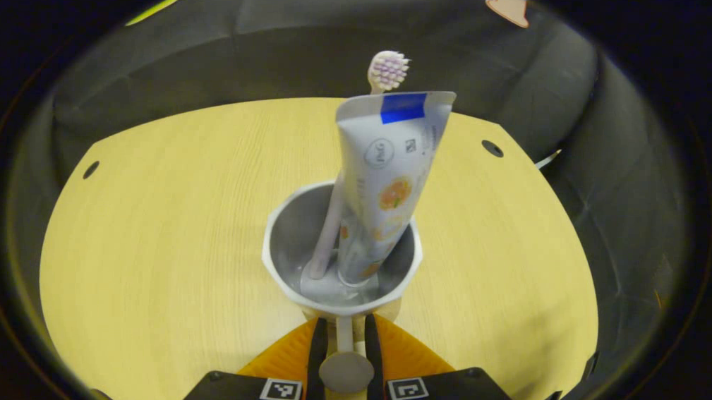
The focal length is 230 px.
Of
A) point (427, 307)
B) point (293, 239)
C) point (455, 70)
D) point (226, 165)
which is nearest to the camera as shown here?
point (293, 239)

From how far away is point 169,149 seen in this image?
280mm

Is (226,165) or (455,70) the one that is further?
(455,70)

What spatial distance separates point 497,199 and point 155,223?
50.1 cm

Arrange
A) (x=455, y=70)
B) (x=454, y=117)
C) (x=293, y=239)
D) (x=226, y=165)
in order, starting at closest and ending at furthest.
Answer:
(x=293, y=239) < (x=226, y=165) < (x=455, y=70) < (x=454, y=117)

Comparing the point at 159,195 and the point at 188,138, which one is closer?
the point at 159,195

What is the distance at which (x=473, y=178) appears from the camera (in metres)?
0.343

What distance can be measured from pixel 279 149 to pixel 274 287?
215 millimetres

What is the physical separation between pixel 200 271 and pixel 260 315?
84 mm

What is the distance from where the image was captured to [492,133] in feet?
1.586

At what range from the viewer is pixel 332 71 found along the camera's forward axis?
355 mm

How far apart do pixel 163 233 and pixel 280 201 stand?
0.512ft

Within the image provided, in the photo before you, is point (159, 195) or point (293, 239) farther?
point (159, 195)

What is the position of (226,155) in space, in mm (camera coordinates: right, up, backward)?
(-185, 79, -283)

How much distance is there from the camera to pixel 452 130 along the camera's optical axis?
1.420 feet

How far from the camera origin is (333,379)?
2.65 inches

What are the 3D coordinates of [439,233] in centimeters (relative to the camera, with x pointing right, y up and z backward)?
(10.2, -4.4, -26.0)

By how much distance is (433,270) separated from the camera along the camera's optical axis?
227mm

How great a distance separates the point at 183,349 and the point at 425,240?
11.80 inches

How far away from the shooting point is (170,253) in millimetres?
181

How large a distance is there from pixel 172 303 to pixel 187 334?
0.041 m

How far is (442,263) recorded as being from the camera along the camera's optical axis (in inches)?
9.24

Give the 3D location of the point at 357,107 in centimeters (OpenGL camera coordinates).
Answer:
(0.1, 3.3, -6.6)
